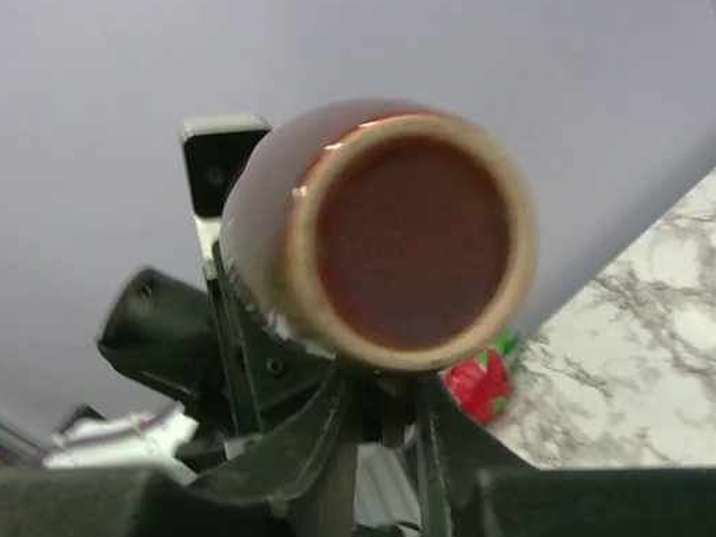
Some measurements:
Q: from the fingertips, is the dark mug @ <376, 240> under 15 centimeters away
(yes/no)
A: Yes.
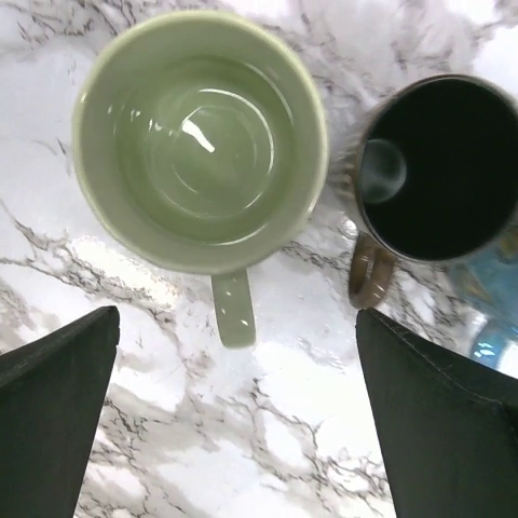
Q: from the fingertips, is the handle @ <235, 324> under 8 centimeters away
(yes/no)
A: No.
